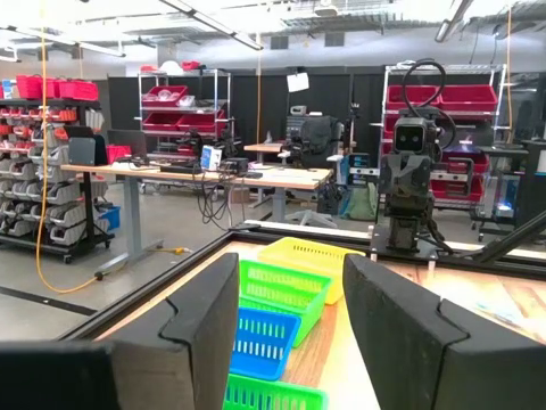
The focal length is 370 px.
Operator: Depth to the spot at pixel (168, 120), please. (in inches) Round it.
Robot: Around 192 in.
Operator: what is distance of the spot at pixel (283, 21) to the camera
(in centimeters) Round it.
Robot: Around 477 cm.
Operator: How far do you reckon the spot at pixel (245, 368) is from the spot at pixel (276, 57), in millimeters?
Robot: It comes to 5009 mm.
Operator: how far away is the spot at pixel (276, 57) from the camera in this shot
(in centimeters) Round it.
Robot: Approximately 492 cm.
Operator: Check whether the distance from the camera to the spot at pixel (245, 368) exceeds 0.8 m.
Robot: no
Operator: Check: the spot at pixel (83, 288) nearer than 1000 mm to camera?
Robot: no
